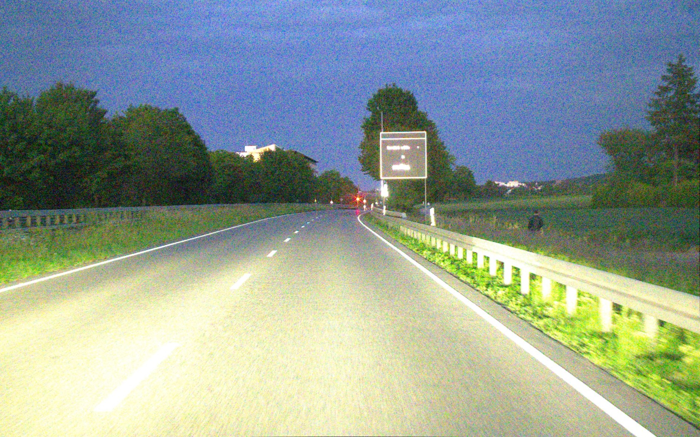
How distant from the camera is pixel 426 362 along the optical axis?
11.5 metres

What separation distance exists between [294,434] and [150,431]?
940mm

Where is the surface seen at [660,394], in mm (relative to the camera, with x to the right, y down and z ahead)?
(2448, 1408, 9793)

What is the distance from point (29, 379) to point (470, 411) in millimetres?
3748

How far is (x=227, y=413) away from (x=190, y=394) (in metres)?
0.76

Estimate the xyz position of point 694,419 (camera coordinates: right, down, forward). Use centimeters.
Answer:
(249, 147, 897)

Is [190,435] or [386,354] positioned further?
[386,354]

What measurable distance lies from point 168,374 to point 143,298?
798cm

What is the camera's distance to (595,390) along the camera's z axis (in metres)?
10.0

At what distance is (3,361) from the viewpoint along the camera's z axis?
11370 millimetres

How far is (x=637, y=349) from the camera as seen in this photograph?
12004 millimetres

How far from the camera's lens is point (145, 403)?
9.18m

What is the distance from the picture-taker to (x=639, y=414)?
350 inches

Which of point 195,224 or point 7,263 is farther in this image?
point 195,224

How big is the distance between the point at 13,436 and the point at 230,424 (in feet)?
4.72

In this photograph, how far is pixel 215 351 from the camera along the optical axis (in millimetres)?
12391

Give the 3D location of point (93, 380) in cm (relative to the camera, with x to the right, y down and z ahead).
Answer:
(-211, 137, 1038)

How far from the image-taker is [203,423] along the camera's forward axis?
850cm

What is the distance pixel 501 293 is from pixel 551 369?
8854 mm

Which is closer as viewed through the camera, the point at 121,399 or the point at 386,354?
the point at 121,399

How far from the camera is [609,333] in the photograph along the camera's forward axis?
46.6ft

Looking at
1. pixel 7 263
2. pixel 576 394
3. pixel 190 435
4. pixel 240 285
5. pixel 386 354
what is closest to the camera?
pixel 190 435

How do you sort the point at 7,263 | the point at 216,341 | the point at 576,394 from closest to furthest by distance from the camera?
the point at 576,394 < the point at 216,341 < the point at 7,263
